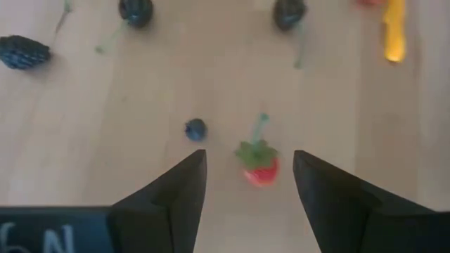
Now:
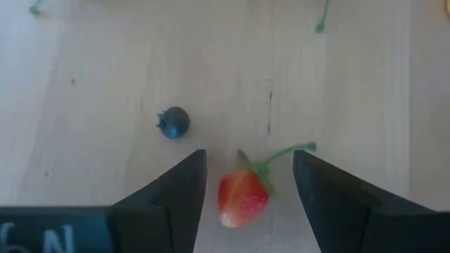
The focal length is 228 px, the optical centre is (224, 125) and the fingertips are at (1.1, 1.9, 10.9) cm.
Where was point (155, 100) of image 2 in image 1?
[182, 113]
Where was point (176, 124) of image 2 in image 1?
[198, 130]
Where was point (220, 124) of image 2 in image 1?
[228, 130]
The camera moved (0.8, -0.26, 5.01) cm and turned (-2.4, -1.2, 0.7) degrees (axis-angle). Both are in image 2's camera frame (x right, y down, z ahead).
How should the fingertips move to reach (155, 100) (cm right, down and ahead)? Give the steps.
Same point in image 1: (182, 113)
Lens distortion: small
Corrected for the turn = (182, 113) rotated by (2.4, 1.2, -0.7) degrees = (187, 104)
Disparity in x = 187 - 155 = 32 px
Pixels from centre = 187 - 224 = -37 px
Depth = (focal length * move right - pixels from centre * move ahead) / disparity = (228 * 0.8 - (-37) * 5.01) / 32 = (182.4 - (-185.37)) / 32 = 367.77 / 32 = 11.5 cm
Right of the camera = (x - centre x) * depth / focal length = (155 - 224) * 11.5 / 228 = -3.5 cm
Down from the camera = (y - centre y) * depth / focal length = (100 - 125) * 11.5 / 228 = -1.3 cm
From the fingertips = (right, down, depth) - fingertips = (-3.5, -1.3, 11.5) - (1.1, 1.9, 10.9) = (-4.6, -3.2, 0.6) cm
If I closed now, would that point be between the fingertips? no
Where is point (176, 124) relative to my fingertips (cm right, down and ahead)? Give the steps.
Same point in image 1: (198, 130)
Lens distortion: small
Corrected for the turn = (198, 130) rotated by (2.4, 1.2, -0.7) degrees = (203, 121)
Disparity in x = 203 - 176 = 27 px
Pixels from centre = 203 - 224 = -21 px
Depth = (focal length * move right - pixels from centre * move ahead) / disparity = (228 * 0.8 - (-21) * 5.01) / 27 = (182.4 - (-105.21)) / 27 = 287.61 / 27 = 10.7 cm
Right of the camera = (x - centre x) * depth / focal length = (176 - 224) * 10.7 / 228 = -2.3 cm
Down from the camera = (y - centre y) * depth / focal length = (124 - 125) * 10.7 / 228 = 0.0 cm
From the fingertips = (right, down, depth) - fingertips = (-2.3, 0.0, 10.7) - (1.1, 1.9, 10.9) = (-3.4, -1.9, -0.2) cm
If I closed now, would that point be between the fingertips? no
